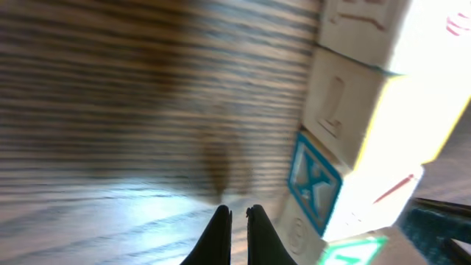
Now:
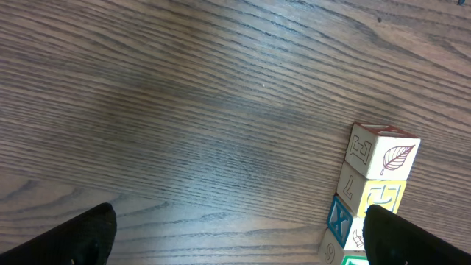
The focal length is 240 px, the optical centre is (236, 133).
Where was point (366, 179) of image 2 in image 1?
[385, 76]
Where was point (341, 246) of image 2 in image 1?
[316, 231]
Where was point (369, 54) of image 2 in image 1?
out of view
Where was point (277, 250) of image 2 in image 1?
hidden
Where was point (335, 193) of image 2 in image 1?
[301, 127]
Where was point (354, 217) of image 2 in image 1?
[346, 177]
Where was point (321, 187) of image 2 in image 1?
[269, 118]
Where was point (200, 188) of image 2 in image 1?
out of view
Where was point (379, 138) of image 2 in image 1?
out of view
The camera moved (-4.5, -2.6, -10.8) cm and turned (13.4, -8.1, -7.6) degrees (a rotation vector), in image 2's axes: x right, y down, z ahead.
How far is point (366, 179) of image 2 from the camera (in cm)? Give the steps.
In image 1: (385, 76)
Lens distortion: small
Without the rotation = (385, 76) rotated by (-13.4, 8.1, 7.6) degrees = (436, 154)
Disparity in x = 436 - 366 = 70 px
Pixels from centre = 436 - 236 = 200 px
Depth = (focal length * move right - pixels from centre * move ahead) / disparity = (240 * (-4.5) - 200 * (-10.8)) / 70 = (-1080 - (-2160)) / 70 = 1080 / 70 = 15.4 cm
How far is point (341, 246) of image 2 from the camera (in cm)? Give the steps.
In image 1: (316, 231)
Lens distortion: small
Without the rotation = (316, 231) rotated by (-13.4, 8.1, 7.6) degrees = (350, 329)
Disparity in y = 329 - 246 = 83 px
Pixels from centre = 329 - 133 = 196 px
Depth = (focal length * move down - pixels from centre * move ahead) / disparity = (240 * (-2.6) - 196 * (-10.8)) / 83 = (-624 - (-2116.8)) / 83 = 1492.8 / 83 = 18.0 cm
